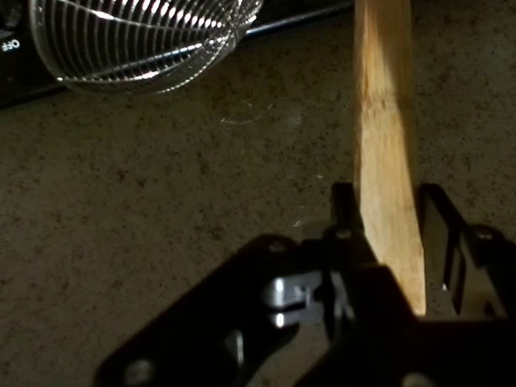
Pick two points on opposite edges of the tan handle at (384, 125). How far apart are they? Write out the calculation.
Real size: about 2.3 cm
Edge pixels: (356, 127), (415, 124)
Apparent size = sqrt((415 - 356)^2 + (127 - 124)^2) = 59 px
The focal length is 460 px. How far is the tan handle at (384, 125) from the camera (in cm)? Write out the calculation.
Depth = focal length * real size / apparent size = 460 * 2.3 / 59 = 17.9 cm
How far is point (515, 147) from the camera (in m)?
0.462
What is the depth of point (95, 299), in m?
0.435
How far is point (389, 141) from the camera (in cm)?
17.4
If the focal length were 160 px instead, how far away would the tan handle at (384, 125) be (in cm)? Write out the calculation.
Depth = focal length * real size / apparent size = 160 * 2.3 / 59 = 6.2 cm
